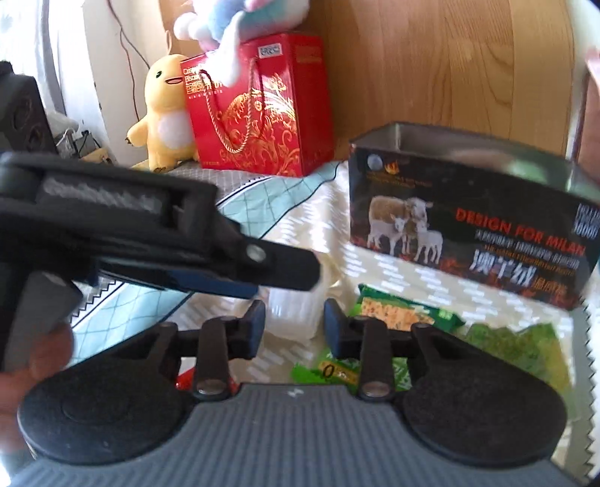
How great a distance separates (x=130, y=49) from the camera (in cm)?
51.8

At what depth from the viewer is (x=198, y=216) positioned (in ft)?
0.247

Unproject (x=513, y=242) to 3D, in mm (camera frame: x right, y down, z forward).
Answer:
(141, 1, 138)

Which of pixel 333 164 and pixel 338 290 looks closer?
pixel 338 290

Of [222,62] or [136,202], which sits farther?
[222,62]

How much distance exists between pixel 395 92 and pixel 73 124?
84.0cm

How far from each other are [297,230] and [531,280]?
19.8 centimetres

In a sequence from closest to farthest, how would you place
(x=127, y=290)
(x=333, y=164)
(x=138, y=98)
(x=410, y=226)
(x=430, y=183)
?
1. (x=430, y=183)
2. (x=410, y=226)
3. (x=127, y=290)
4. (x=333, y=164)
5. (x=138, y=98)

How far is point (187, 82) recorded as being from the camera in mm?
376

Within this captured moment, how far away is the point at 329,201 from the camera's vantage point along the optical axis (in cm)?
27.9

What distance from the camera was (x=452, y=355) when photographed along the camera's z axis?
6.9 centimetres

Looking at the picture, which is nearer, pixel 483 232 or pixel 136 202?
pixel 136 202

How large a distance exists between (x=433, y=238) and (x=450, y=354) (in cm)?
12.2

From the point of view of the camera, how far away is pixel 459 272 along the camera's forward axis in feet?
0.568

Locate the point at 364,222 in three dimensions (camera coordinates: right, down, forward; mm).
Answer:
(55, -13, 209)

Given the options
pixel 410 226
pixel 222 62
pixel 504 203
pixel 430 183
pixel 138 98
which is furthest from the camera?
pixel 138 98

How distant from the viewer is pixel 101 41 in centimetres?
44.8

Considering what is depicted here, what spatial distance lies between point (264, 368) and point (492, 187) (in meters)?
0.170

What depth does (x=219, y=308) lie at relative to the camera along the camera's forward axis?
0.609ft

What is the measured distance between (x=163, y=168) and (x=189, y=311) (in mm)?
375

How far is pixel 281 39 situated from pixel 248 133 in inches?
5.53

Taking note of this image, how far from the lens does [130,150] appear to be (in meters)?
0.652

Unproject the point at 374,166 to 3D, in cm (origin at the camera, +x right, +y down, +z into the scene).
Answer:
(5.6, -5.0, 18.1)
